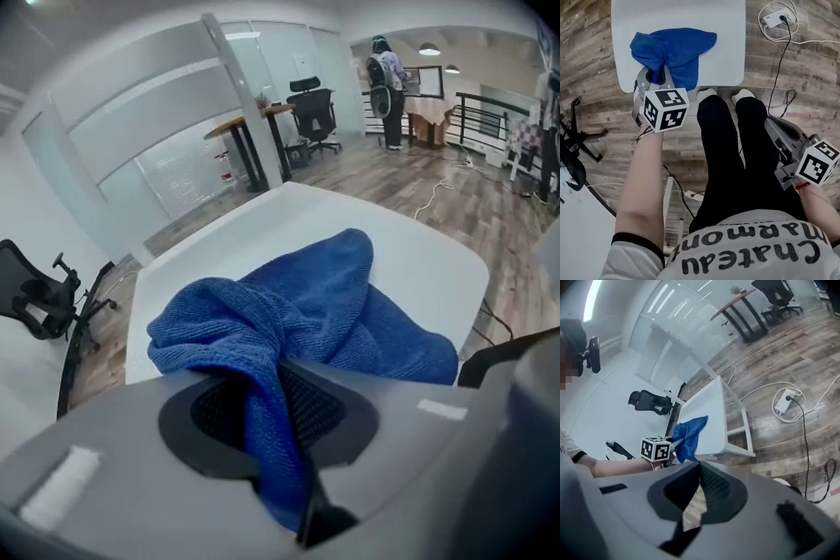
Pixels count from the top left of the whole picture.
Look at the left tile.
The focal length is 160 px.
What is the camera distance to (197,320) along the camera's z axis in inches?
4.12

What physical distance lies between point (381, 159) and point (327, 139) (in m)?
1.070

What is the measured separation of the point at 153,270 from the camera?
26.3 centimetres

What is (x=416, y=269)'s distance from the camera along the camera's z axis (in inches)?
5.48

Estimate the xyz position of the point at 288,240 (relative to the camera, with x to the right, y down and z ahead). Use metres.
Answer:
(0.011, -0.051, 0.212)

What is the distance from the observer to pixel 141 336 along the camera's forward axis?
0.167m

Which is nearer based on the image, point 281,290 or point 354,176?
point 281,290

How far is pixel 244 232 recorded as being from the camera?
25.5 cm

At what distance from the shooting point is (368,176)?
129.1 centimetres

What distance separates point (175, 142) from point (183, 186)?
0.587 meters

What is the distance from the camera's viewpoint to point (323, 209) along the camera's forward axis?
24.2 centimetres

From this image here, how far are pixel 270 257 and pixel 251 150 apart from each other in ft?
7.191

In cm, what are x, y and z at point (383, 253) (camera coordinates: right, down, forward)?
(11.1, -2.8, 16.2)

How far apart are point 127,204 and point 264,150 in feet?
7.781

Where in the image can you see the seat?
(424, 253)

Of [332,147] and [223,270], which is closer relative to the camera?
[223,270]

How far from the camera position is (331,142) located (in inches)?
82.49

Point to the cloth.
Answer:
(325, 294)

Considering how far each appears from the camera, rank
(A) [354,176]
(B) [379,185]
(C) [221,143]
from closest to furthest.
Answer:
(B) [379,185]
(A) [354,176]
(C) [221,143]
